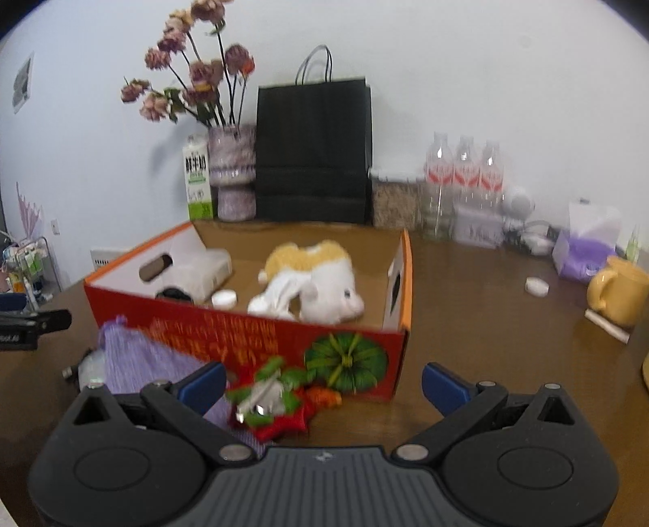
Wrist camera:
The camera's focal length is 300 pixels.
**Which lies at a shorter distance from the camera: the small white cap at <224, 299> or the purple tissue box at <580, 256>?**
the small white cap

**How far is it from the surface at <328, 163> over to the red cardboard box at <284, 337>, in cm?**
about 49.5 cm

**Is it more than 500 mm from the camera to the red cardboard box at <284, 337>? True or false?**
false

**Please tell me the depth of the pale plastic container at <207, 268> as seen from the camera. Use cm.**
about 35.9 cm

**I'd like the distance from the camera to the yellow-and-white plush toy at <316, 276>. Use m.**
about 0.311 m

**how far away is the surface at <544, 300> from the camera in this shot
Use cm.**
about 35.8 cm

